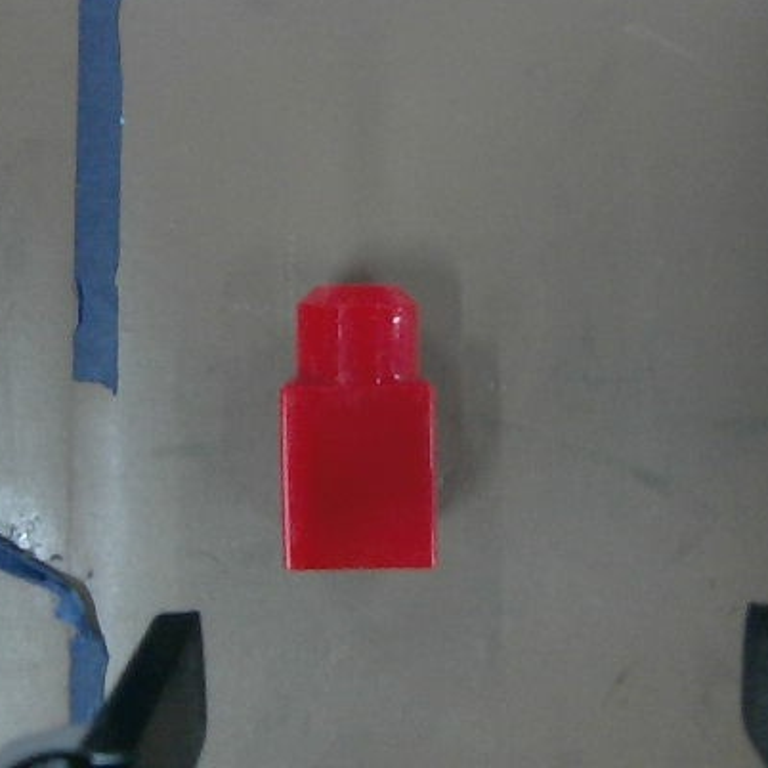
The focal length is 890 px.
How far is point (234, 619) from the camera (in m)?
0.21
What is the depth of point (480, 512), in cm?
21.1
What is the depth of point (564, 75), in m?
0.21
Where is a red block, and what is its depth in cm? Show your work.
Pixel: (358, 400)
Edge pixels: (358, 285), (358, 568)
Apparent size = 568 - 285 = 283 px
Actual size ≈ 5.8 cm
Distance = focal length × actual size / apparent size = 890 × 5.8 / 283 = 18.2 cm
